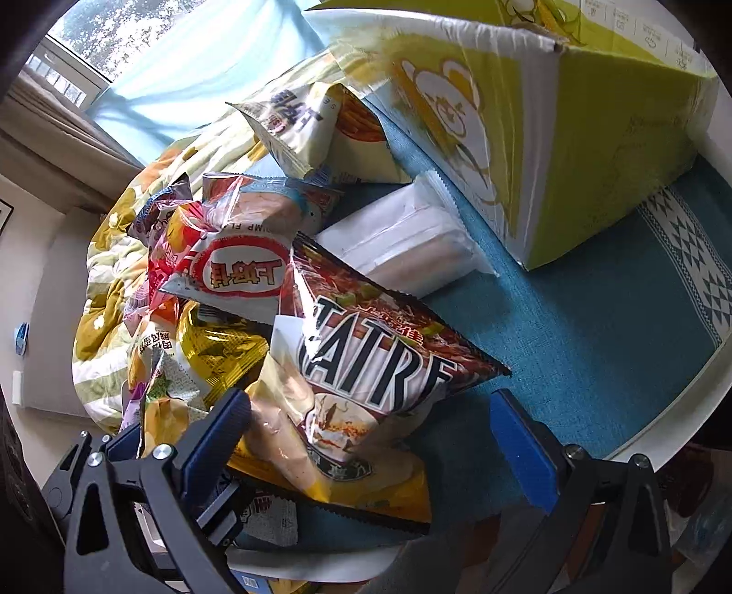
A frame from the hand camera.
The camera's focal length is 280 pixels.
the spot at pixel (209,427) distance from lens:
7.7 centimeters.
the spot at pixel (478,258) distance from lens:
14.8 centimeters.
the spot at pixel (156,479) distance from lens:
4.9 centimeters.
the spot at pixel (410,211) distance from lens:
15.0 centimeters.
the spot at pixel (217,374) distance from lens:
16.5 centimeters.
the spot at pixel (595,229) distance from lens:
11.4 centimeters.
